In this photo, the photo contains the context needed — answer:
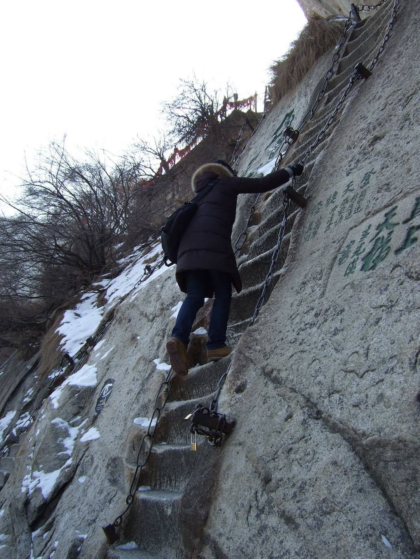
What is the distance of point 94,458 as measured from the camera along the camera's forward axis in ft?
12.4

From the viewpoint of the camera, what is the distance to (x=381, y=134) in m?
2.89

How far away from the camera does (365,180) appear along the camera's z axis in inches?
106

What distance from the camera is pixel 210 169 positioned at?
381cm

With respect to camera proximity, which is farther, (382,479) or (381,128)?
(381,128)

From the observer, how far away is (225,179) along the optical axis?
3619 mm

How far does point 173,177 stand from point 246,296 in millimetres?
8547

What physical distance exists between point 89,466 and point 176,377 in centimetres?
135

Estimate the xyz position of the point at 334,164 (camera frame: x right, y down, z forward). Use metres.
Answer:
(1.04, -0.96, 3.32)

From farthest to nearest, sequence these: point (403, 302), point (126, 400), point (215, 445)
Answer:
point (126, 400), point (215, 445), point (403, 302)

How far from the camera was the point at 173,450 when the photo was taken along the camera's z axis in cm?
276

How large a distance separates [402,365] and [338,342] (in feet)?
1.28

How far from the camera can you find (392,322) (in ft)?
5.65

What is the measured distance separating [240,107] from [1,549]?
34.1 ft

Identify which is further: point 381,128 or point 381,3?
point 381,3

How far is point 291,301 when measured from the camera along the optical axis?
2502 mm

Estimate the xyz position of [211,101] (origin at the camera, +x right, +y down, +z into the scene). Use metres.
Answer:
(0.04, -4.70, 10.48)

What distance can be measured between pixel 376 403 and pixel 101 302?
696 centimetres

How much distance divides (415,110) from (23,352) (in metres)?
9.03

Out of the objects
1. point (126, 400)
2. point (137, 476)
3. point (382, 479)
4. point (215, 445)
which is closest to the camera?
point (382, 479)

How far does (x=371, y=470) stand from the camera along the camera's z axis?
148 centimetres

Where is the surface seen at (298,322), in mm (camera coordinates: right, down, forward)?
(511, 246, 2303)

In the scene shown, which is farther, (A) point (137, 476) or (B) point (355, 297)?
(A) point (137, 476)
